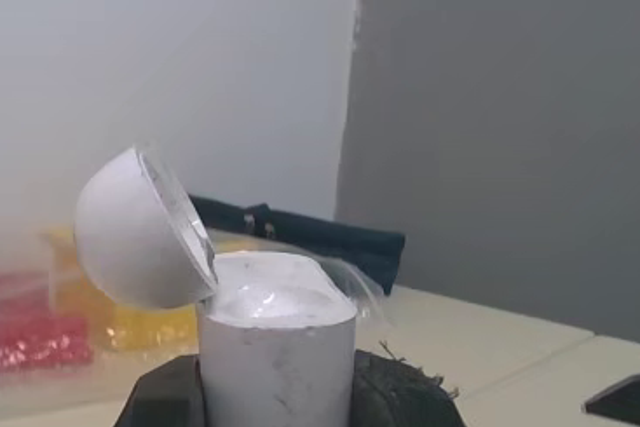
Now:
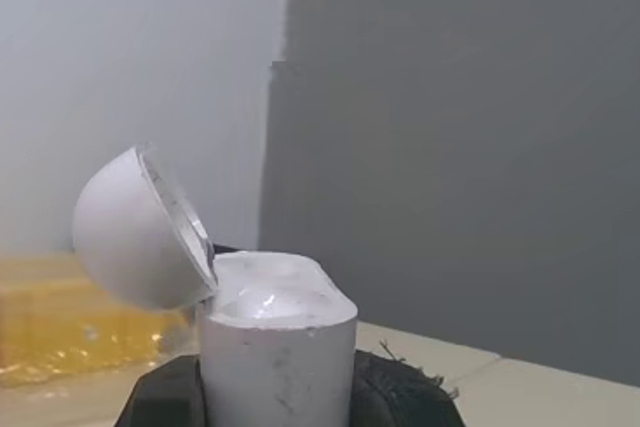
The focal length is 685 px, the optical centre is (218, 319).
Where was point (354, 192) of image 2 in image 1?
[442, 166]
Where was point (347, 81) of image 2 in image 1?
[437, 53]
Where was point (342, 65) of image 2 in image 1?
[432, 37]
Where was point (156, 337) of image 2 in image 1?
hidden
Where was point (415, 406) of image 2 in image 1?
on the gripper
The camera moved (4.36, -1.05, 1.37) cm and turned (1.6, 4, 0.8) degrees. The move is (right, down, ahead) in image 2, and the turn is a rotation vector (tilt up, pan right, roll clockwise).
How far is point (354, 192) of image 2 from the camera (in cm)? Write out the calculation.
In image 1: (442, 166)
Lens distortion: small
With the camera's turn undone = (442, 166) rotated by (-1.6, -4, -0.8) degrees = (387, 186)
Parallax in x = 387 − 354 = 33 px
Pixels from centre = 387 − 218 = 169 px
Depth = (focal length × move right − pixels from centre × move ahead) / parallax = (685 × 4.36 − 169 × 1.37) / 33 = (2986.6 − 231.53) / 33 = 2755.07 / 33 = 83.5 cm
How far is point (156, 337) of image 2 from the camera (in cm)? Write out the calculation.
In image 1: hidden, so can't triangulate
Depth by eye ≈ 53.2 cm
